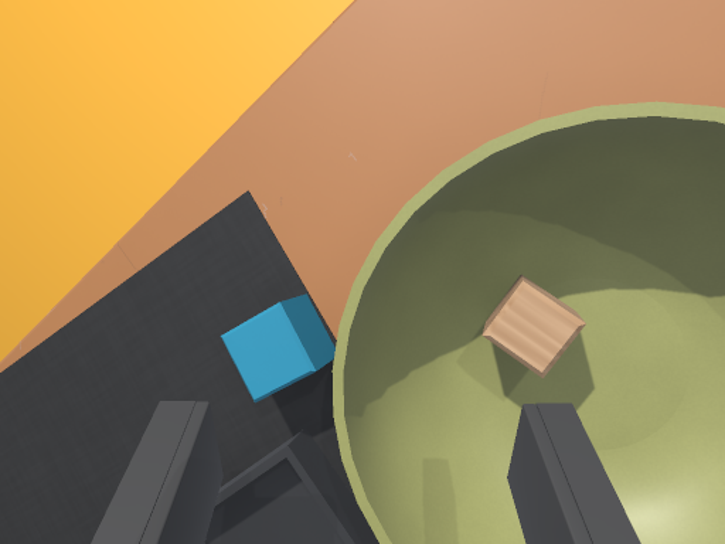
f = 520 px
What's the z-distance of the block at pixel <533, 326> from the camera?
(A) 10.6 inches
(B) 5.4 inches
B
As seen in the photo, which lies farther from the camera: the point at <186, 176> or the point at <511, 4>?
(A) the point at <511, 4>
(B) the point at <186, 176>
B
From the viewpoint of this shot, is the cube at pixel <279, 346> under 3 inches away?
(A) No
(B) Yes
A
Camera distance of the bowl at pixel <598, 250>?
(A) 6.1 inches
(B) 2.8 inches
A
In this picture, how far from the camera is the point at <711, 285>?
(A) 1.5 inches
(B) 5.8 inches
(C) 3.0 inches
B
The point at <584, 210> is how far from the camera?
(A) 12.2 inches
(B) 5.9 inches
B
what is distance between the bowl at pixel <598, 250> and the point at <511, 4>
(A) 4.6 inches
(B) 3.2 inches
B
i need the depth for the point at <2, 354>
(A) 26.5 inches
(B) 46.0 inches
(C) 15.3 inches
B
